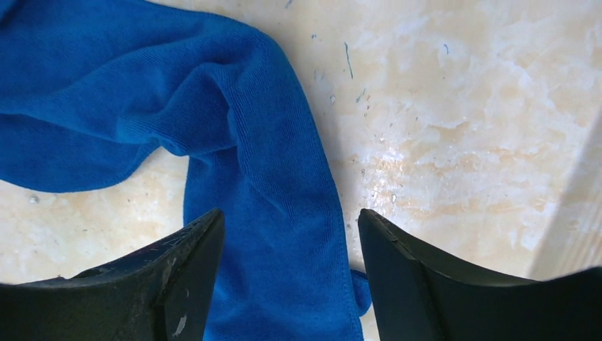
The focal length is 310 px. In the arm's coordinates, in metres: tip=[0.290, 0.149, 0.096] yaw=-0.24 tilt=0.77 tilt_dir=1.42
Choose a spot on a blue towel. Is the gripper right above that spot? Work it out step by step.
Blue towel: at (134, 76)
Spot straight below the gripper: (302, 192)
Gap right in the picture ≈ -0.117 m
Gap up in the picture ≈ 0.079 m
Picture right, in the arm's axes = (cos(yaw), sin(yaw)) = (cos(-0.24), sin(-0.24)) = (0.971, -0.238)
Picture up, in the arm's axes = (-sin(yaw), cos(yaw)) = (0.238, 0.971)
Move = gap right * picture right + gap up * picture up = -0.117 * (0.971, -0.238) + 0.079 * (0.238, 0.971) = (-0.095, 0.105) m
Goal = tip + move = (0.290, 0.149) + (-0.095, 0.105) = (0.195, 0.254) m
Distance to move = sqrt((-0.095)^2 + 0.105^2) = 0.142 m
Lined up (within 0.02 m)? 0.142 >= 0.02, so no
